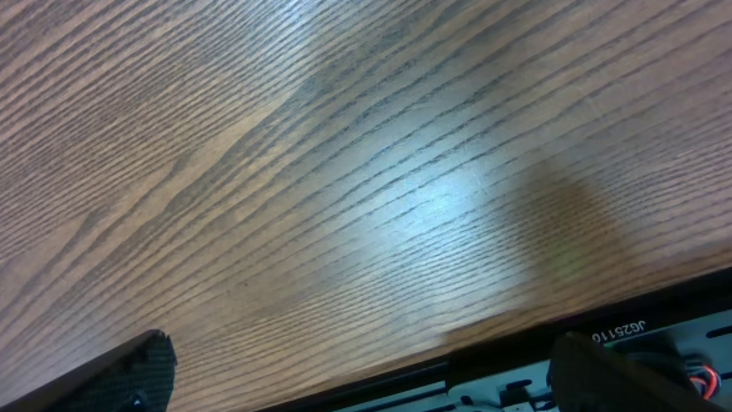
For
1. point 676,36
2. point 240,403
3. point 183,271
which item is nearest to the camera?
point 676,36

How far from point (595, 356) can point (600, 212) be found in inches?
6.31

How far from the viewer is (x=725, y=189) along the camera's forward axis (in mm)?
204

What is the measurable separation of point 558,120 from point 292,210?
5.66 inches

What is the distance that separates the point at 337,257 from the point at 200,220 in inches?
3.28

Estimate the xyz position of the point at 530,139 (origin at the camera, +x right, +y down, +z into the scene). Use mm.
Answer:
(80, -32, 197)

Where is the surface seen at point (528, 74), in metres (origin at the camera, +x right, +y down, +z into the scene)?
(0.073, -0.059, 0.181)

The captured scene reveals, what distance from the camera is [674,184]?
204mm

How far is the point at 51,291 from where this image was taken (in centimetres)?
27.6

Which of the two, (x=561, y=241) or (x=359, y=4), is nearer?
(x=359, y=4)

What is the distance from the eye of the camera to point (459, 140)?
0.20 metres

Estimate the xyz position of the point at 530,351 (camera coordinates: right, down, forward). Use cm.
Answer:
(9.7, 8.6, 23.9)

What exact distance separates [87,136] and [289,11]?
129 millimetres

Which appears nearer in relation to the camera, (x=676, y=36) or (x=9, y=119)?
(x=676, y=36)

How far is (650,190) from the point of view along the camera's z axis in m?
0.21

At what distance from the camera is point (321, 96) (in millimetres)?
192

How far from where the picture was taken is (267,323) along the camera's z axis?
278 millimetres

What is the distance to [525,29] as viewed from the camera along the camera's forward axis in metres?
0.17

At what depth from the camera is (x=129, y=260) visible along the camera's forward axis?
0.26 meters

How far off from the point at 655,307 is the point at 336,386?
0.723 ft

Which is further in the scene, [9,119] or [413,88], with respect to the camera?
[9,119]

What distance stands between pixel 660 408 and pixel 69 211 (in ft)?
0.94

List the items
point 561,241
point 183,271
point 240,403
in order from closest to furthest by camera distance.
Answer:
point 561,241
point 183,271
point 240,403
